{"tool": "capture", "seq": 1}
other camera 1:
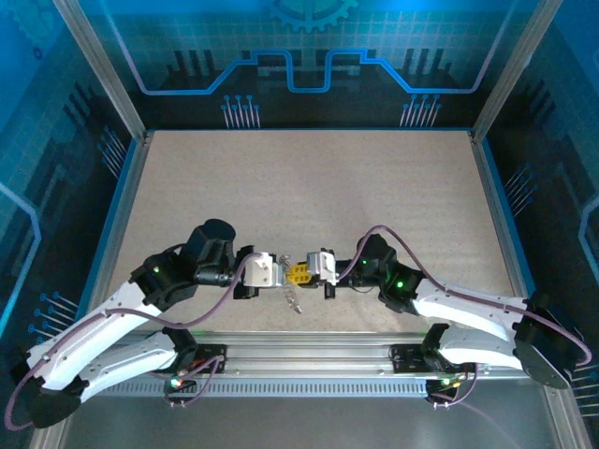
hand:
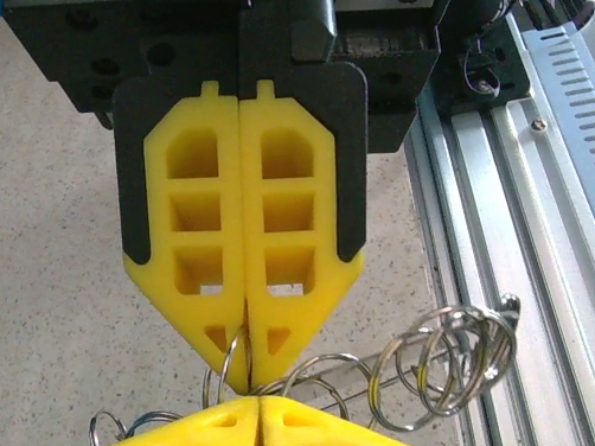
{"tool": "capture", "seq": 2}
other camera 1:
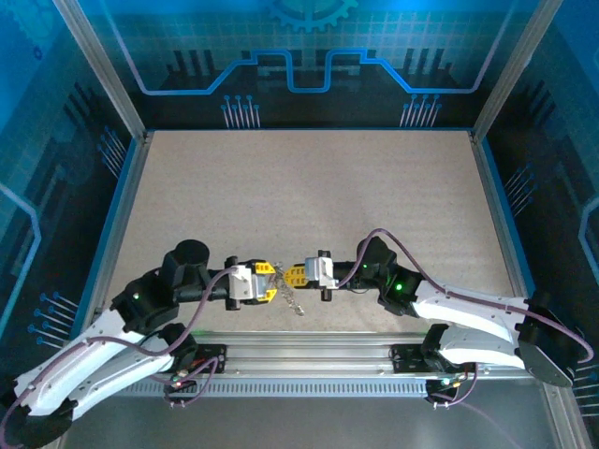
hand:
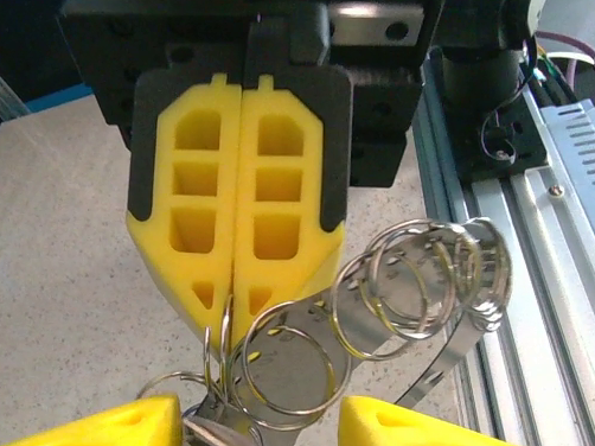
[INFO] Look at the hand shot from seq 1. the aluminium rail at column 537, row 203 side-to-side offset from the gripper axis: 20 centimeters to the right.
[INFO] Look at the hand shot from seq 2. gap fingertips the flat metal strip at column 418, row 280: 4 centimeters.
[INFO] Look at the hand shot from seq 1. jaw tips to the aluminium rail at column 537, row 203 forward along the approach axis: 24 centimeters.
